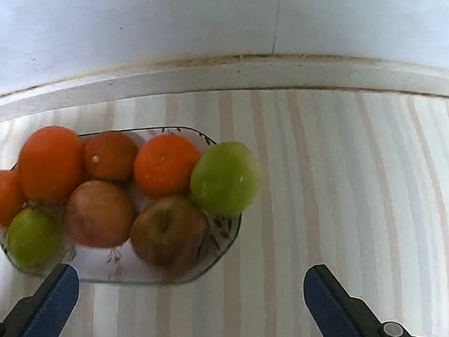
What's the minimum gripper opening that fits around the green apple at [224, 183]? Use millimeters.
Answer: 53
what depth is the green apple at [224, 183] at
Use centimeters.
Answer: 23
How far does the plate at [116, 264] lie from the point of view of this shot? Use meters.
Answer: 0.27
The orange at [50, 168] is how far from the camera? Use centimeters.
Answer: 25
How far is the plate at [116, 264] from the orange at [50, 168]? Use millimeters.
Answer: 112
